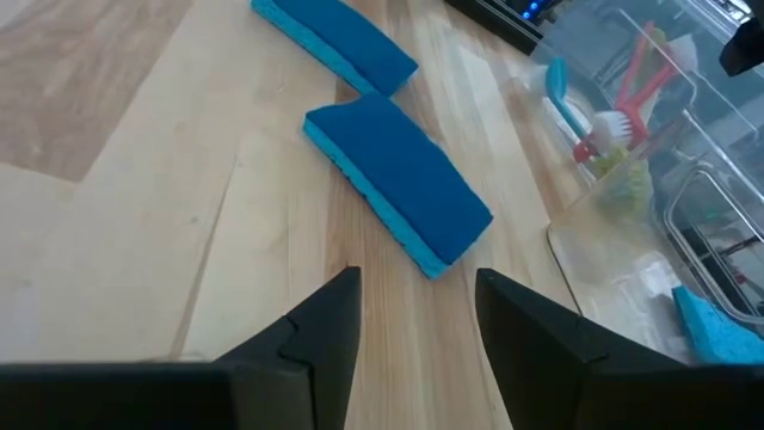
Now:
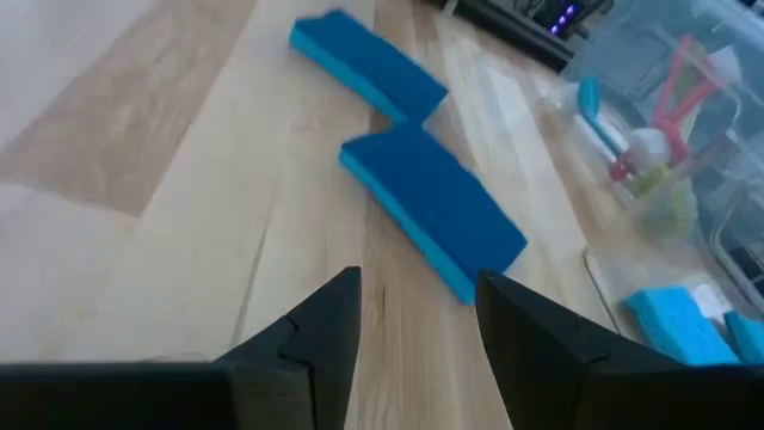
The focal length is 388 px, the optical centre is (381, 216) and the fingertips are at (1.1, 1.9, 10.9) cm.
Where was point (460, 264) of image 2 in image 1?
[426, 240]
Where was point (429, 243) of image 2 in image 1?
[396, 218]
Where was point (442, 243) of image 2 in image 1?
[407, 216]
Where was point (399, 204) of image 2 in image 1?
[367, 179]
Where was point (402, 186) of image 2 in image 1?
[368, 158]
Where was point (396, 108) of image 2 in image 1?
[364, 79]
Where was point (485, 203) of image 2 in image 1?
[454, 181]
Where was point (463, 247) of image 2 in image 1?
[429, 221]
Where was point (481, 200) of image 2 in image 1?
[450, 177]
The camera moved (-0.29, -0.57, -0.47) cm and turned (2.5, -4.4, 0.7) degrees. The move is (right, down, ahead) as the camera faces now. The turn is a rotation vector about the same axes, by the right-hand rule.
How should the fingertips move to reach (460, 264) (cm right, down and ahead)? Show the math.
Match in image 1: (426, 240)
Lens distortion: small
Without the rotation = (426, 240) rotated by (-2.5, 4.4, -0.7) degrees = (457, 257)
Parallax in y = 257 − 264 = -7 px, too small to triangulate
Depth by eye ≈ 19.1 cm
Right of the camera = (x − centre x) × depth ÷ focal length = (460 − 381) × 19.1 ÷ 388 = 3.9 cm
Down from the camera = (y − centre y) × depth ÷ focal length = (264 − 216) × 19.1 ÷ 388 = 2.4 cm
Offset = (right, down, depth) − fingertips = (3.9, 2.4, 19.1) − (1.1, 1.9, 10.9) = (2.8, 0.5, 8.2) cm
Between the fingers? no
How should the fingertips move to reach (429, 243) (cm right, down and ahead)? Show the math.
Match in image 1: (396, 218)
Lens distortion: small
Without the rotation = (396, 218) rotated by (-2.5, 4.4, -0.7) degrees = (426, 235)
Parallax in y = 235 − 243 = -8 px, too small to triangulate
Depth by eye ≈ 19.5 cm
Right of the camera = (x − centre x) × depth ÷ focal length = (429 − 381) × 19.5 ÷ 388 = 2.4 cm
Down from the camera = (y − centre y) × depth ÷ focal length = (243 − 216) × 19.5 ÷ 388 = 1.4 cm
Offset = (right, down, depth) − fingertips = (2.4, 1.4, 19.5) − (1.1, 1.9, 10.9) = (1.3, -0.5, 8.6) cm
Between the fingers? no
